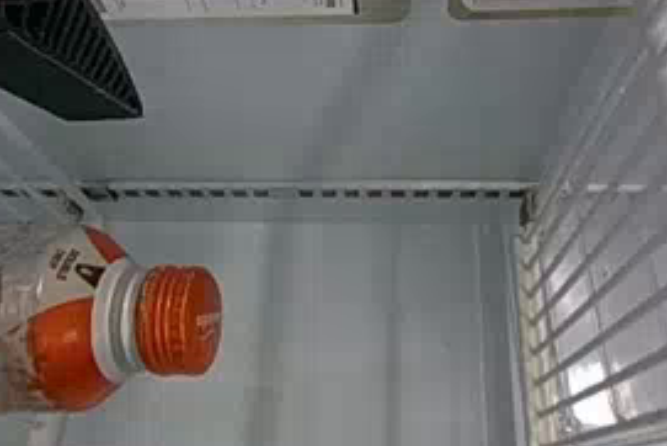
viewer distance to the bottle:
16.0 cm
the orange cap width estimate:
2.8 cm
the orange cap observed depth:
17.0 cm
